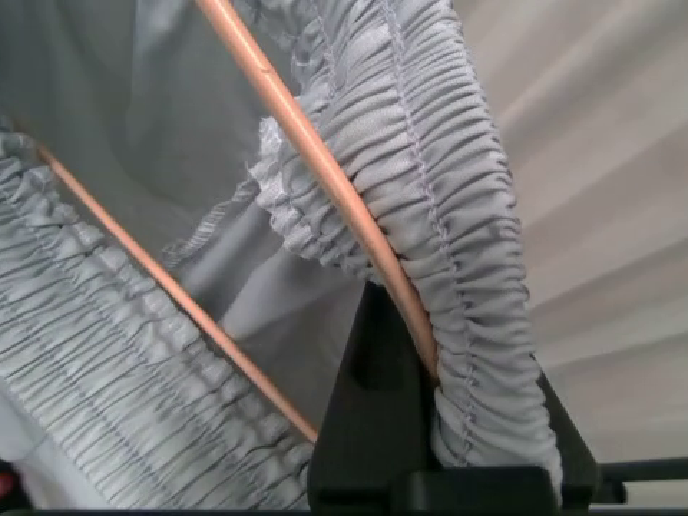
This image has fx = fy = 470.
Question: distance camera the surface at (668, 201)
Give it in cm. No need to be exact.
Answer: About 88 cm.

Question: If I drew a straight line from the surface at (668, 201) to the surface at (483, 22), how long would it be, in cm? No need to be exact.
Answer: About 60 cm.

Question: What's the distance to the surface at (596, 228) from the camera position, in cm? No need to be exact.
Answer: About 102 cm.

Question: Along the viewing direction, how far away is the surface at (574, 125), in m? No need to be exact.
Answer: About 1.00 m.

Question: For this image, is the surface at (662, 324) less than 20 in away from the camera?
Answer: No.

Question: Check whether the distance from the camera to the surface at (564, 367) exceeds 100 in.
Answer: No.

